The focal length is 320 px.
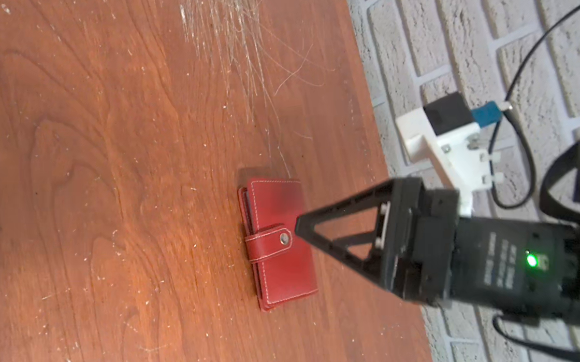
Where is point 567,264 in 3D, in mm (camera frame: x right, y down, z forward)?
(151, 46, 219)

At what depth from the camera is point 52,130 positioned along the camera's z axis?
0.178m

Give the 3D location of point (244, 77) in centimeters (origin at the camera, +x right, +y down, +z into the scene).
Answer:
(-4.8, -9.6, 33.6)

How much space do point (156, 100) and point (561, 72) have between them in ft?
1.595

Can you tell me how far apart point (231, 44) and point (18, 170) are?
0.231 metres

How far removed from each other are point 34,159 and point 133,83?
9.2 cm

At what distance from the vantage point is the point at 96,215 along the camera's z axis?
186 mm

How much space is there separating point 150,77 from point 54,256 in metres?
0.146

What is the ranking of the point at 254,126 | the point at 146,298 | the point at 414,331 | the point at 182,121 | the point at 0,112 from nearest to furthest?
the point at 0,112
the point at 146,298
the point at 182,121
the point at 254,126
the point at 414,331

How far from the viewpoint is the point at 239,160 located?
0.302 m

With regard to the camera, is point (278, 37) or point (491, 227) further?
point (278, 37)

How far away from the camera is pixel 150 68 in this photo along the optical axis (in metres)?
0.248

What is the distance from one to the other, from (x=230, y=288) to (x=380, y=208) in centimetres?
12.7

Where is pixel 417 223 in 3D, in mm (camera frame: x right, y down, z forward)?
(78, 27, 230)

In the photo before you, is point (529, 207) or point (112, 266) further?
point (529, 207)

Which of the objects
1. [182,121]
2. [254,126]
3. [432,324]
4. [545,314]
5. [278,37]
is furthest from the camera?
[432,324]

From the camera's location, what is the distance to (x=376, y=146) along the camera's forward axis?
54.1 cm

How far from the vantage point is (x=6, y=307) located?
13.7 cm

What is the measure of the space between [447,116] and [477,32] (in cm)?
32.0

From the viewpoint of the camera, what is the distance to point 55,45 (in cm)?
19.2

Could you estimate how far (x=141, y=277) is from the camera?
201 mm

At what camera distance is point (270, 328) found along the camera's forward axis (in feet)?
0.933

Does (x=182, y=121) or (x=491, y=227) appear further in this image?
(x=182, y=121)
